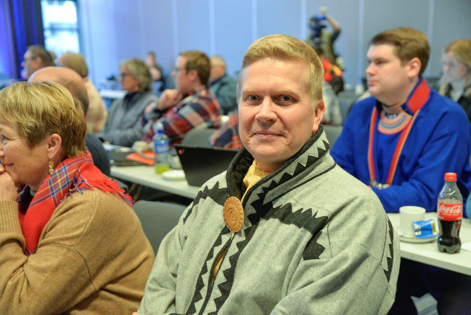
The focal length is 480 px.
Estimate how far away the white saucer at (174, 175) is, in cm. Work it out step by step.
Edges: (160, 175), (185, 175)
Physical size ~ 14.0 cm
Size in the image = 185 - 160 = 25 px
Depth = focal length * physical size / size in the image = 480 * 14.0 / 25 = 268.8 cm
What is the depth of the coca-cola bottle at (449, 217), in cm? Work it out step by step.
Edges: (449, 172), (449, 253)
Physical size ~ 27.2 cm
Size in the image = 253 - 172 = 81 px
Depth = focal length * physical size / size in the image = 480 * 27.2 / 81 = 161.2 cm
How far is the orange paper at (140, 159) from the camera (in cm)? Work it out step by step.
Edges: (126, 157), (154, 159)
Physical size ~ 19.1 cm
Size in the image = sqrt((154 - 126)**2 + (159 - 157)**2) = 28 px
Depth = focal length * physical size / size in the image = 480 * 19.1 / 28 = 327.4 cm
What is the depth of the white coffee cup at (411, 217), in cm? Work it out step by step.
Edges: (412, 205), (412, 238)
Physical size ~ 11.6 cm
Size in the image = 238 - 205 = 33 px
Depth = focal length * physical size / size in the image = 480 * 11.6 / 33 = 168.7 cm
